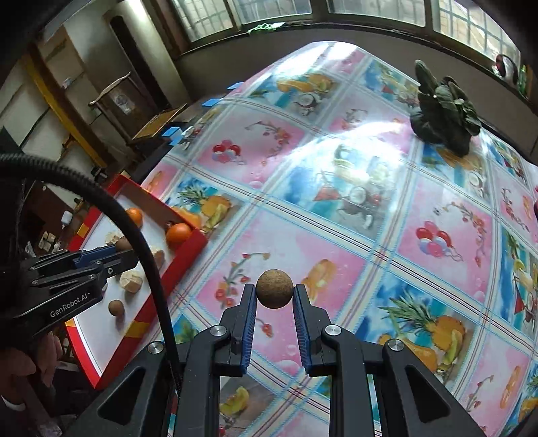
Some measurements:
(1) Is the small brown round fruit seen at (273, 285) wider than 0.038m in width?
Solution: No.
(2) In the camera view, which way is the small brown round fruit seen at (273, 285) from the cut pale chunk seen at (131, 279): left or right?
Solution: Right.
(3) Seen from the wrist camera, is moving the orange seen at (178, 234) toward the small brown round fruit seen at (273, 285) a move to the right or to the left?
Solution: Right.
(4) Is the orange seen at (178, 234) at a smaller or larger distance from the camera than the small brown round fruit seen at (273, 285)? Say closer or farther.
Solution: Farther.
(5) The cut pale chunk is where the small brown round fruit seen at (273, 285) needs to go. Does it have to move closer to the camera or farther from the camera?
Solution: Farther.
